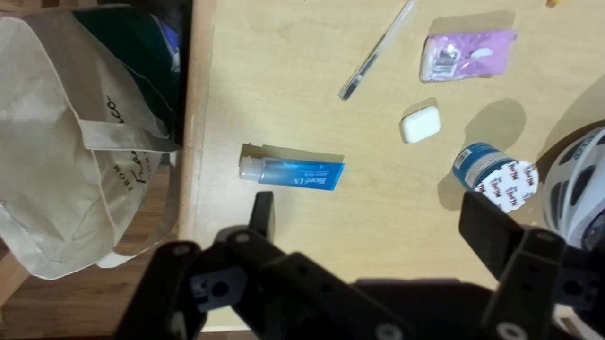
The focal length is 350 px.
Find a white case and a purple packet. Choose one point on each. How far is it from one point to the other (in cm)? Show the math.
White case: at (421, 124), depth ≈ 48.6 cm
Purple packet: at (468, 55), depth ≈ 44.0 cm
Difference in the image plane ≈ 9.4 cm
Depth difference = 48.6 − 44.0 = 4.6 cm
Distance = √(difference in the image plane² + depth difference²) = √(9.4² + 4.6²) = 10.5 cm
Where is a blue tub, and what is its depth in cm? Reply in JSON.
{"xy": [482, 165], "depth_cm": 50.0}
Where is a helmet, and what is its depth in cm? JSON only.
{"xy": [578, 182], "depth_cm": 51.8}
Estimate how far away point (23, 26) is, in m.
0.352
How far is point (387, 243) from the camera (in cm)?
62.4
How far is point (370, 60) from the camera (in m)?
0.445
